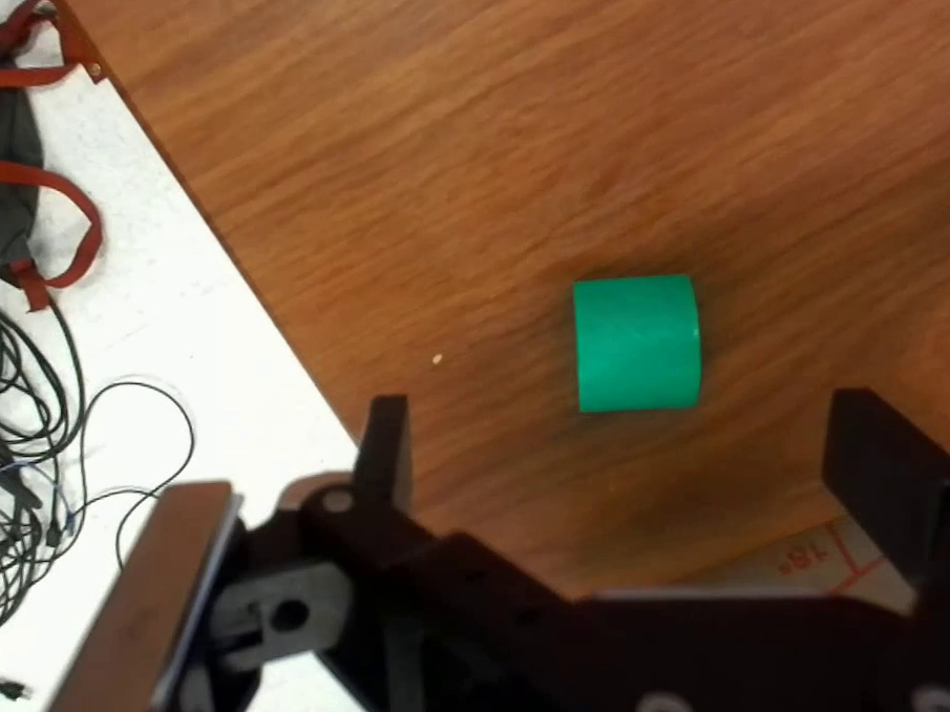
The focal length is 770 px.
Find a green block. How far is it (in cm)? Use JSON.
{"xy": [638, 330], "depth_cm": 18.1}
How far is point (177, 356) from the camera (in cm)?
102.7
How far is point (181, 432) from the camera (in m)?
1.068
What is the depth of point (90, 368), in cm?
104.0
